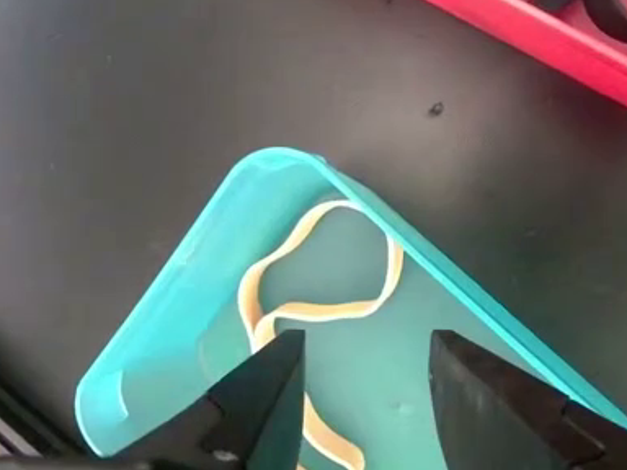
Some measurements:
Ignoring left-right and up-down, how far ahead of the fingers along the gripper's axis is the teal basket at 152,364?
Around 0.088 m to go.
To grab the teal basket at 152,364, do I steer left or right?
Left!
